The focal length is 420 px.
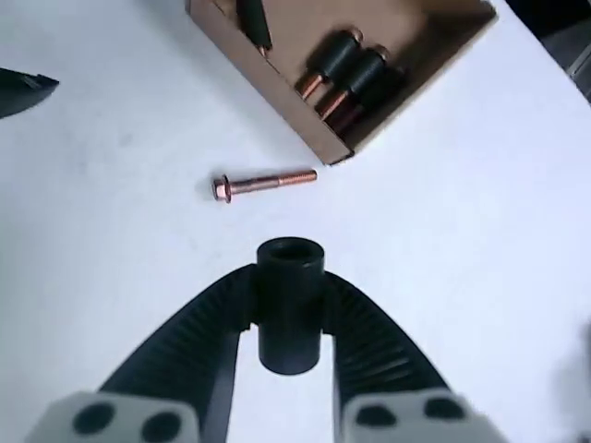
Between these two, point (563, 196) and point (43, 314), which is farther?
point (563, 196)

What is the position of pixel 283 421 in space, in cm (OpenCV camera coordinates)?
(-1.4, 13.9, 29.0)

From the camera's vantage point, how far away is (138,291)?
0.879ft

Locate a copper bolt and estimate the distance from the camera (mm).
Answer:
(263, 183), 286 mm

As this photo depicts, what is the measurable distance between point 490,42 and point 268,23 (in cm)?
18.7

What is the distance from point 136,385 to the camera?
0.275ft

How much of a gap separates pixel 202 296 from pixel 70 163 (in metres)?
0.195

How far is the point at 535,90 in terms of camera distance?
355mm

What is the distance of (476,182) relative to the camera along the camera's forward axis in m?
0.338

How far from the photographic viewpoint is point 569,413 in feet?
1.127

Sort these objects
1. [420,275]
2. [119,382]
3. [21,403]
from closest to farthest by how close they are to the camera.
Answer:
[119,382] → [21,403] → [420,275]

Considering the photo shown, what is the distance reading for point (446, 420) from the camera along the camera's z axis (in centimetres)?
7.5

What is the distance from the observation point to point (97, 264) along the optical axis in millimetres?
263

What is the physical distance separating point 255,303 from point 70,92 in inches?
8.52

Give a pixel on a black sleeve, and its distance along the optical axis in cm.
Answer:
(291, 315), 12.5 cm

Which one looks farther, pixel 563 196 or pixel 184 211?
pixel 563 196

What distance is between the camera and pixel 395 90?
30.7 centimetres

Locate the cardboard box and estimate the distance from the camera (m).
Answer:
(278, 97), 0.279 m

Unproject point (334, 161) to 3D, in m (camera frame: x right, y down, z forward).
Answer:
(0.022, -0.042, 0.289)

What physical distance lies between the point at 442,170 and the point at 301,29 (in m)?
0.153
